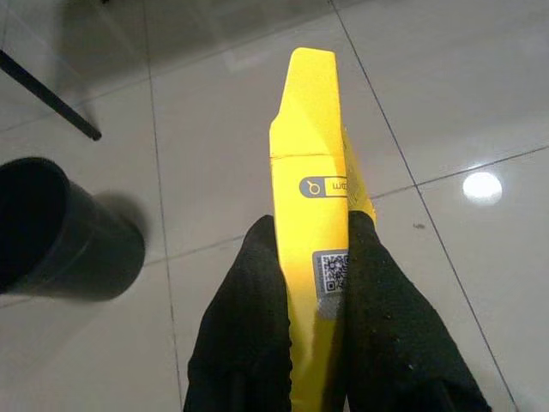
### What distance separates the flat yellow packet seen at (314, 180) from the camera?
Approx. 3.5 in.

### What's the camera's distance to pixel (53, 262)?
Approx. 24.1 in.

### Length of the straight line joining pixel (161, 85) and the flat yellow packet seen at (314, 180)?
Approx. 42.3 in.

